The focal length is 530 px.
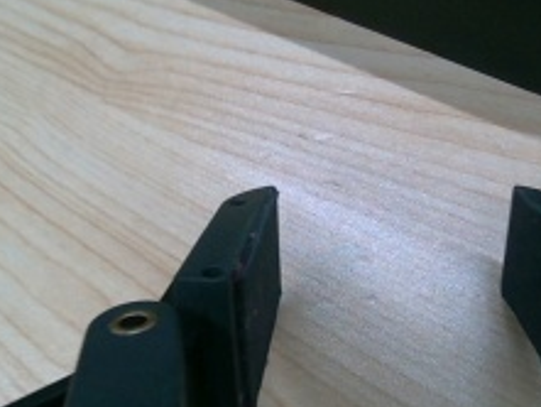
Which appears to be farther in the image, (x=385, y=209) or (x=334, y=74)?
(x=334, y=74)

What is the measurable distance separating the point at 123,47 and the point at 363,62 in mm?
71

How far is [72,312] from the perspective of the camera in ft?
0.400

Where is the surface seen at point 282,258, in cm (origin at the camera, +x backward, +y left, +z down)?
(-11.8, -0.3, 1.2)

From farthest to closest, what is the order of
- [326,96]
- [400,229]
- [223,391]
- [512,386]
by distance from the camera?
[326,96]
[400,229]
[512,386]
[223,391]

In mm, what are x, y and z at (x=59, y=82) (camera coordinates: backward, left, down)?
(-162, 59, -34)

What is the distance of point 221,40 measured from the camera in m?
0.158

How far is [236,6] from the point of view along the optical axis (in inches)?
6.49

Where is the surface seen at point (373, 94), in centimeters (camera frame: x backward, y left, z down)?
(-13.7, -2.7, -2.8)

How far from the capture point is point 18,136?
0.154m

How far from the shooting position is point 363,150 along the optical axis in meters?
0.128

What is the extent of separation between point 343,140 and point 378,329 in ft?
0.159

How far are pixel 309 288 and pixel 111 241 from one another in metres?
0.049

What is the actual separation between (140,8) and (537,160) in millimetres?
126

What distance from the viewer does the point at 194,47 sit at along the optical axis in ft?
0.521

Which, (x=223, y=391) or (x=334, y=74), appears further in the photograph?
(x=334, y=74)

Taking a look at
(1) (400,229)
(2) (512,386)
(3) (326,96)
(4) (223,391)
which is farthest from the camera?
(3) (326,96)

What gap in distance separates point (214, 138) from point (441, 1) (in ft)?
0.215

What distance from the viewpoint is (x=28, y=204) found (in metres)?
0.140

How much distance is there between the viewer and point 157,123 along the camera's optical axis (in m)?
0.146

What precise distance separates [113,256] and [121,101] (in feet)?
0.156

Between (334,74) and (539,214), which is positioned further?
(334,74)

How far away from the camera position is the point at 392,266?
0.111m
